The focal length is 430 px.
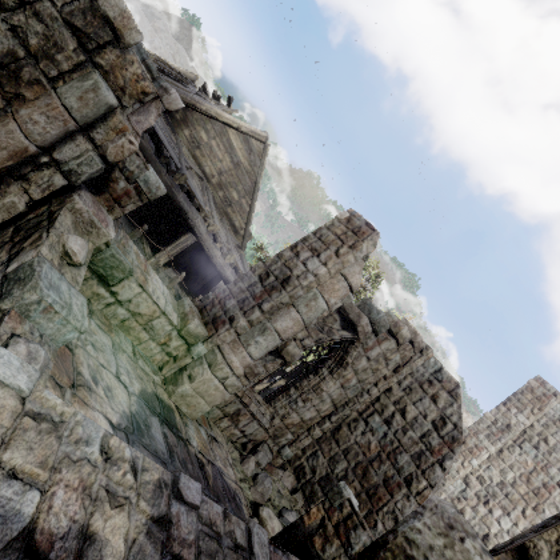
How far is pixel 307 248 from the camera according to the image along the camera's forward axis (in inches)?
381

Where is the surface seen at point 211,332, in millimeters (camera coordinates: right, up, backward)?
(-1428, -1027, -9041)

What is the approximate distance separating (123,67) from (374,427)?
11.1 meters

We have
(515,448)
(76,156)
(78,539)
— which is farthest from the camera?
(515,448)

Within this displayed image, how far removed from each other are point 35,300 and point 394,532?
11.9 feet

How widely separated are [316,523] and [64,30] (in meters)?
6.68

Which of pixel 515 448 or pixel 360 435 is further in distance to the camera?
pixel 515 448

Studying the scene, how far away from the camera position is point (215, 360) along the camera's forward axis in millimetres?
8739

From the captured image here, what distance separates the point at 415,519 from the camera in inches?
70.0

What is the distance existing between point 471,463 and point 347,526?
16.6 metres

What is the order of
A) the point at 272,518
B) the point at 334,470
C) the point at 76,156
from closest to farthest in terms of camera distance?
the point at 76,156 < the point at 272,518 < the point at 334,470

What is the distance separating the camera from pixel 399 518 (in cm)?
1093

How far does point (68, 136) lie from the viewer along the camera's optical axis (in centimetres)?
481

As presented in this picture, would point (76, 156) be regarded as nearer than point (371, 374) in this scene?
Yes

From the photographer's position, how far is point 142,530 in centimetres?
304

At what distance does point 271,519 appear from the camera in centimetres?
962

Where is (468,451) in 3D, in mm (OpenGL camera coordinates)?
(8429, -7475, -20324)

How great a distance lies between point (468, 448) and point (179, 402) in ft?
54.1

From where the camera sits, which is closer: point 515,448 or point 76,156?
point 76,156

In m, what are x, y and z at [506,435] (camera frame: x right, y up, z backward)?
(10.05, -6.73, -20.15)

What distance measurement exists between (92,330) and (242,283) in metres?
3.62

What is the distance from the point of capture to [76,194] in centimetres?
522

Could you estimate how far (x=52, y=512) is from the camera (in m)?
2.55
